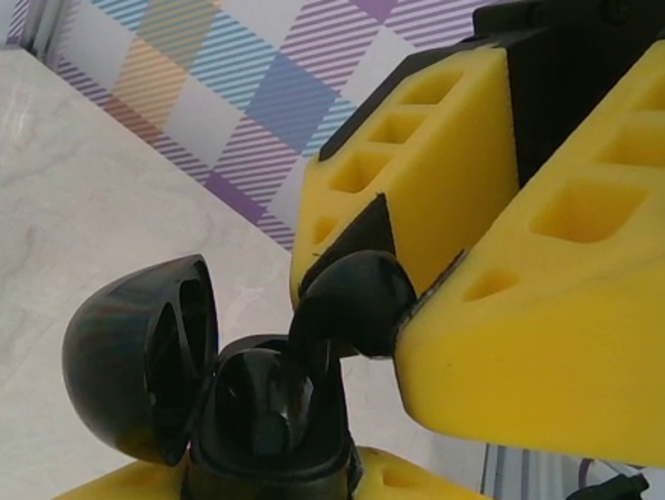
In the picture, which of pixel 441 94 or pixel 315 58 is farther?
pixel 315 58

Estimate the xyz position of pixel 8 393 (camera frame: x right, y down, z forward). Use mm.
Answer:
(-211, 93, 363)

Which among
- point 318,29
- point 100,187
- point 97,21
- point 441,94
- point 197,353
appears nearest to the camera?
point 197,353

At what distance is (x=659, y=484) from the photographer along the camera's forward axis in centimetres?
39.7

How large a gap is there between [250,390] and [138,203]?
1.857 ft

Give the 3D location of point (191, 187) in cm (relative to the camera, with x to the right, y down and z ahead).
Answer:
(-16.5, -7.3, 68.4)

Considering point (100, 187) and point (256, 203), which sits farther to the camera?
point (256, 203)

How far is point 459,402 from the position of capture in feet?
0.247

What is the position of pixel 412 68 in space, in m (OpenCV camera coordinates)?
(0.016, -0.038, 0.128)

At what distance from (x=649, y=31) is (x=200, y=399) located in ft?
0.342

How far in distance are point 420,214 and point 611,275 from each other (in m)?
0.042

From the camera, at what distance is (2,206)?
0.485 m

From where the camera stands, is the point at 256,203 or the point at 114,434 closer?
the point at 114,434

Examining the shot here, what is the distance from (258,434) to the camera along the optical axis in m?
0.066

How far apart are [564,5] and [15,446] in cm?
36.3

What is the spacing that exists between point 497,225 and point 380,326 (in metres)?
0.021

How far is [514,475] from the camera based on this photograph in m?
0.614

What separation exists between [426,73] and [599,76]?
0.113 feet

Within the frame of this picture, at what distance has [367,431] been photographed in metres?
0.539

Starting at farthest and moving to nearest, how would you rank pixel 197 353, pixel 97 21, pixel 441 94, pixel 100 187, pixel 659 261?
pixel 97 21 > pixel 100 187 > pixel 441 94 > pixel 197 353 > pixel 659 261

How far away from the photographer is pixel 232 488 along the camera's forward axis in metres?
0.064

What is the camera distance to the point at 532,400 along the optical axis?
7.4 cm

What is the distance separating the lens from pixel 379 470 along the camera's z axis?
0.256 feet
